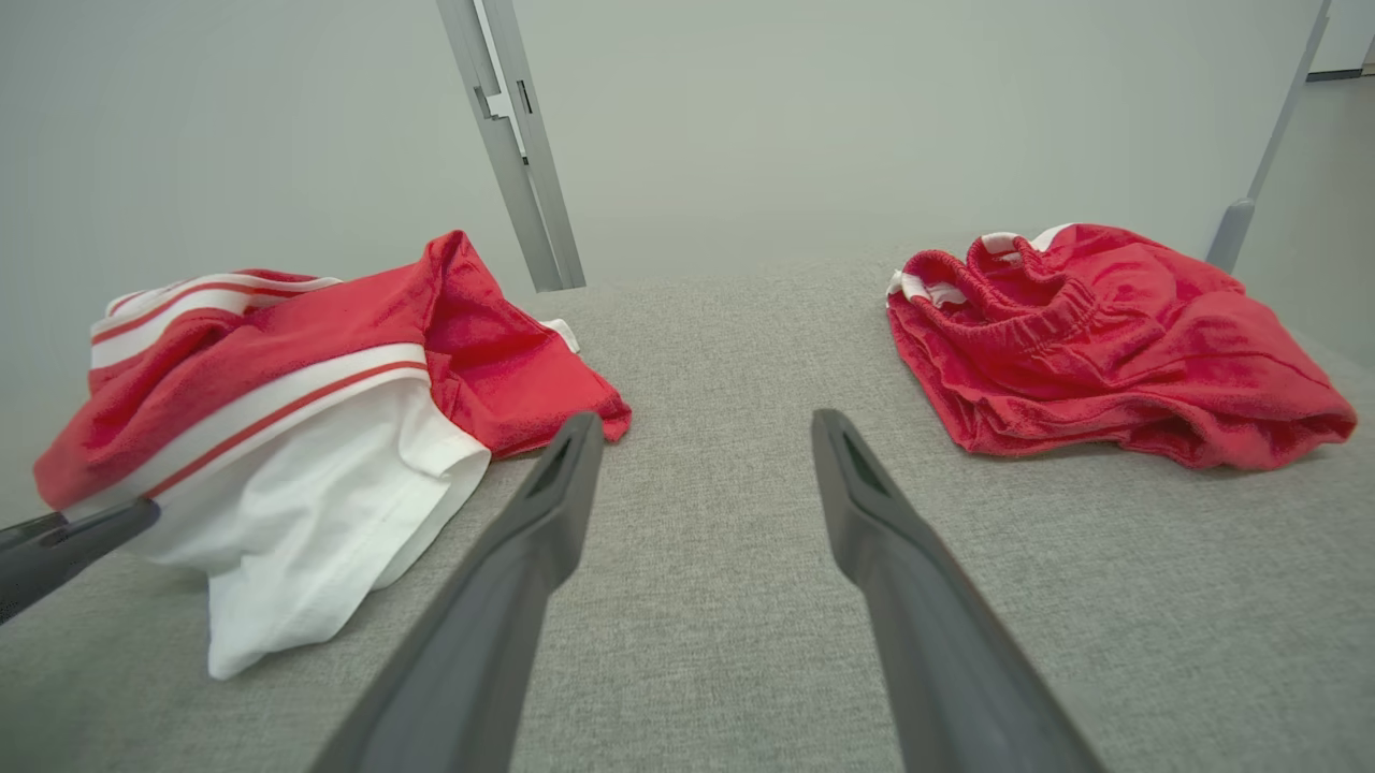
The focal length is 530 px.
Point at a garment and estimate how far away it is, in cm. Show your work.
Location: (307, 404)
Edge pixels: (213, 275), (411, 562)
Size in pixels = √((411 - 213)² + (562 - 275)²) = 349 px
Real size ≈ 14.4 cm
Depth = focal length × real size / size in pixels = 530 × 14.4 / 349 = 21.9 cm
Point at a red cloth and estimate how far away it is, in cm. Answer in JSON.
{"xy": [1086, 339], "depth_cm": 21.4}
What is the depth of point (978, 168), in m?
0.674
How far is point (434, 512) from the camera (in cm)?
22.5
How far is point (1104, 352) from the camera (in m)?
0.206
